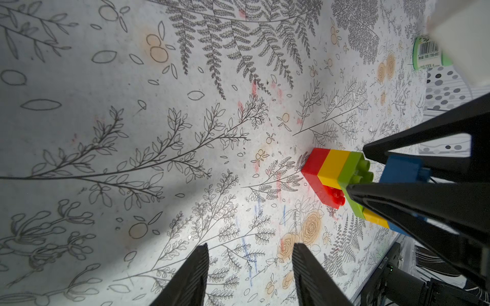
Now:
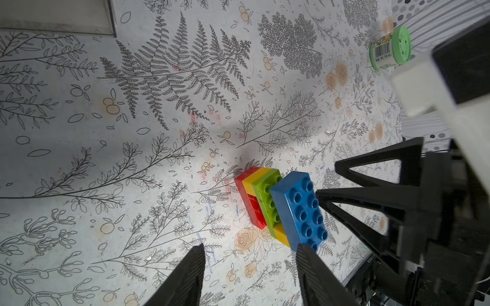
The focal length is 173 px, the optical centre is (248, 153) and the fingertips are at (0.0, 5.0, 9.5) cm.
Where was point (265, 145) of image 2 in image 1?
[318, 136]
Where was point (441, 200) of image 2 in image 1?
out of view
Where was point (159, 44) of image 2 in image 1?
out of view
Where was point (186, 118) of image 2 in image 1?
[246, 88]
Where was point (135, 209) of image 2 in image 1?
[176, 205]
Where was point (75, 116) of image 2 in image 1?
[103, 54]
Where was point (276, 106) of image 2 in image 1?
[334, 90]
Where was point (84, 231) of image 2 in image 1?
[106, 234]
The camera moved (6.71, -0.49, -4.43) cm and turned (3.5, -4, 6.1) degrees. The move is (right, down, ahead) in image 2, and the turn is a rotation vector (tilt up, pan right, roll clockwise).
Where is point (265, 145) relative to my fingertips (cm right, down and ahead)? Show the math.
In image 1: (318, 136)
Lens distortion: small
Without the rotation = (318, 136) rotated by (-3.5, 4, -6.1) degrees = (330, 138)
Disparity in x = 330 - 265 = 65 px
Pixels from centre = 330 - 248 = 82 px
Depth = (focal length * move right - pixels from centre * move ahead) / disparity = (173 * 6.71 - 82 * (-4.43)) / 65 = (1160.83 - (-363.26)) / 65 = 1524.09 / 65 = 23.4 cm
Right of the camera = (x - centre x) * depth / focal length = (265 - 248) * 23.4 / 173 = 2.3 cm
Down from the camera = (y - centre y) * depth / focal length = (145 - 153) * 23.4 / 173 = -1.1 cm
Offset = (right, down, depth) - fingertips = (2.3, -1.1, 23.4) - (0.0, 5.0, 9.5) = (2.3, -6.1, 13.9) cm
Is that point where the fingertips would close? no
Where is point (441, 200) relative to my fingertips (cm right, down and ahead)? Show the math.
In image 1: out of view, so can't triangulate
Depth by eye: about 11.0 cm
Right of the camera: about 12.4 cm
Down from the camera: about 2.8 cm
Offset = (right, down, depth) - fingertips = (12.4, 2.8, 11.0) - (0.0, 5.0, 9.5) = (12.4, -2.2, 1.5) cm
Is that point where the fingertips would close? no
